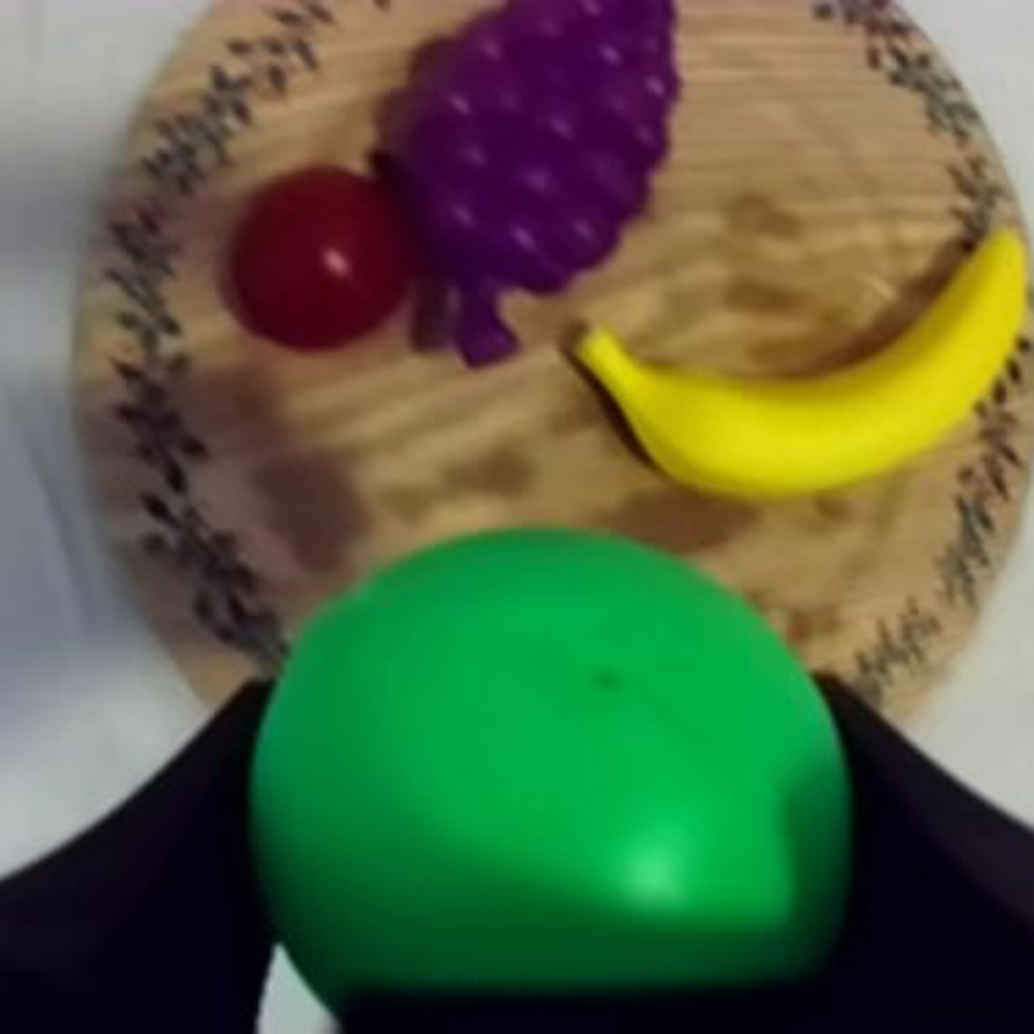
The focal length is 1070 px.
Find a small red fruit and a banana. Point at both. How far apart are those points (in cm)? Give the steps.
Small red fruit: pixel (320, 259), depth: about 27.5 cm
Banana: pixel (757, 438), depth: about 33.1 cm
Gap in the image plane: about 13.6 cm
Depth gap = 33.1 - 27.5 = 5.6 cm
Straight-line distance = sqrt(gap in the image plane^2 + depth gap^2) = sqrt(13.6^2 + 5.6^2) = 14.7 cm
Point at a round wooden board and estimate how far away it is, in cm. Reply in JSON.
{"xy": [287, 466], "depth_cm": 32.2}
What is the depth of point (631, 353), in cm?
34.5
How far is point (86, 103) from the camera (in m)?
0.296
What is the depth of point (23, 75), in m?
0.290
